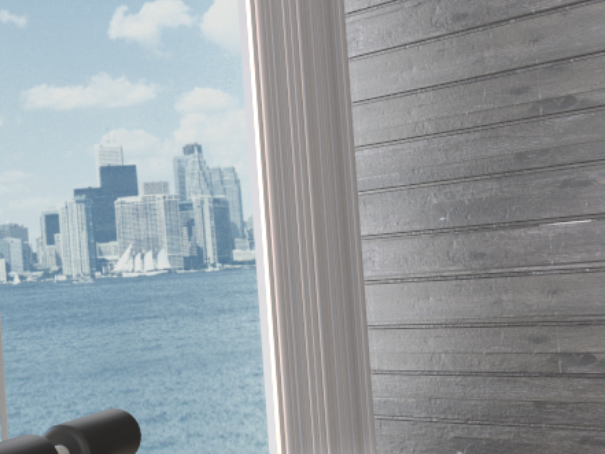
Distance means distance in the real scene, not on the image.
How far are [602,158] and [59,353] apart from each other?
98.3ft

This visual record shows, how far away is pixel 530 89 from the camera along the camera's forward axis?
299cm

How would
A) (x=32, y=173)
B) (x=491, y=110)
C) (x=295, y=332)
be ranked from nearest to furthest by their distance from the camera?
(x=491, y=110) < (x=295, y=332) < (x=32, y=173)

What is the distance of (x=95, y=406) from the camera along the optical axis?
31.9m

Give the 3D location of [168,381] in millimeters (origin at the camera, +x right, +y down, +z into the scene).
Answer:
(-3565, 4118, 32357)

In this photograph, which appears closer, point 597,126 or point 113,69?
point 597,126

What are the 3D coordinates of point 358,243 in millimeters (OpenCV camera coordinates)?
(189, 55, 4077)

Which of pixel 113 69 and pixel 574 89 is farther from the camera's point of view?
pixel 113 69

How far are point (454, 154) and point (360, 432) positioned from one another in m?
1.23

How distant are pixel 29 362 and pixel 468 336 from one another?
2959cm

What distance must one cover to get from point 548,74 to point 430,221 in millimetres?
525

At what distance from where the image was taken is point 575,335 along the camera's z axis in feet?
9.54

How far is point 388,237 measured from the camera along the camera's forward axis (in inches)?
132

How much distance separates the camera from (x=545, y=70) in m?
2.95

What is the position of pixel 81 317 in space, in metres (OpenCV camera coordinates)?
(-5.77, 2.37, 31.96)

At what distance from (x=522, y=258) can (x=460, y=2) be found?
69 centimetres

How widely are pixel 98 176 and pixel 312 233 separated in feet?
94.6

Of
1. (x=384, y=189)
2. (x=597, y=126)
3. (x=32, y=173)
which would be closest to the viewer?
(x=597, y=126)

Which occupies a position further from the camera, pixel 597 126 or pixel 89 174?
pixel 89 174

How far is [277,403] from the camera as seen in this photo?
12.4ft

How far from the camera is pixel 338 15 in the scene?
4.08 metres

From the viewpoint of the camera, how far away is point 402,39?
329cm

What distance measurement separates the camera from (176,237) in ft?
107
